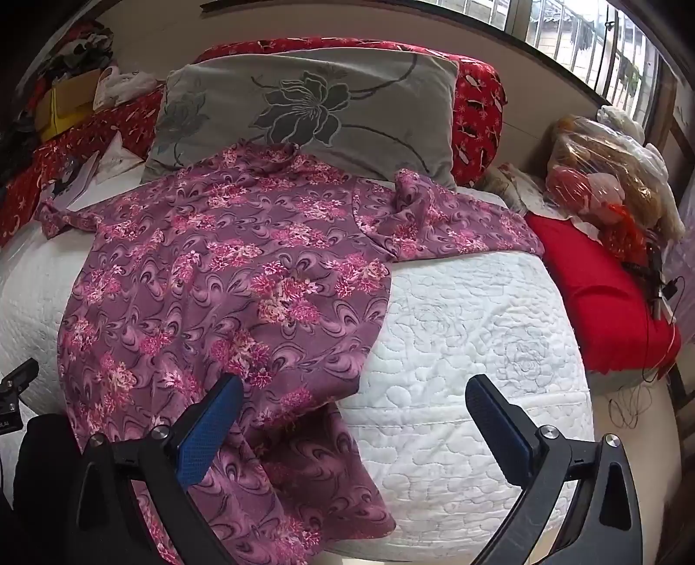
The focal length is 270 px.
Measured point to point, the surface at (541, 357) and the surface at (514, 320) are 56 mm apart.
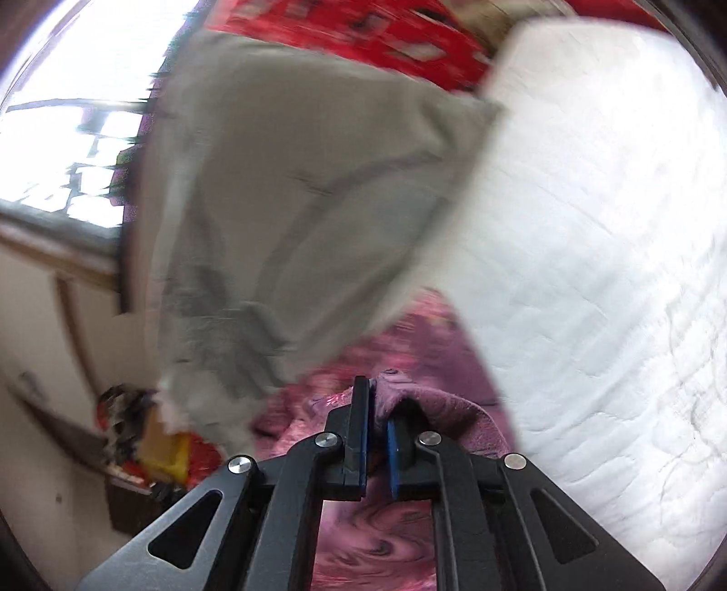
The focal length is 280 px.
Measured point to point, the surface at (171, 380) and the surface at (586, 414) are 461 mm apart.
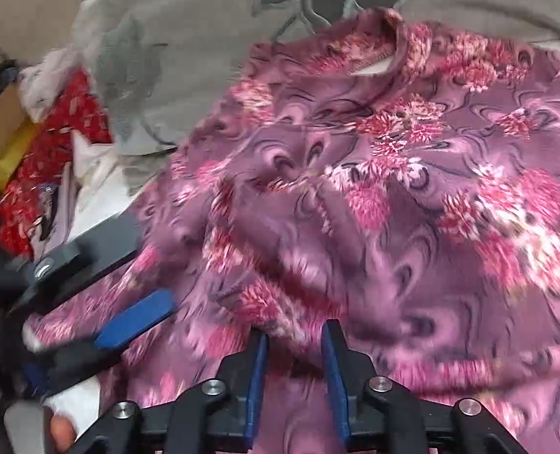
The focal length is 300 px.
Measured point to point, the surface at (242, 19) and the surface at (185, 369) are 256 mm apart.
